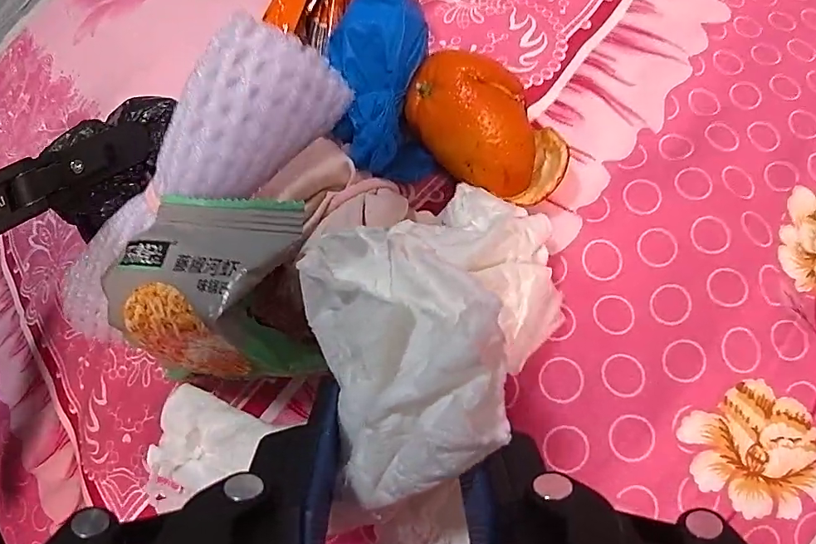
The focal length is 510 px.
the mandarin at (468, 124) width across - 5.1 centimetres
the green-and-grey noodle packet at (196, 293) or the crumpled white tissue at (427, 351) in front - the crumpled white tissue
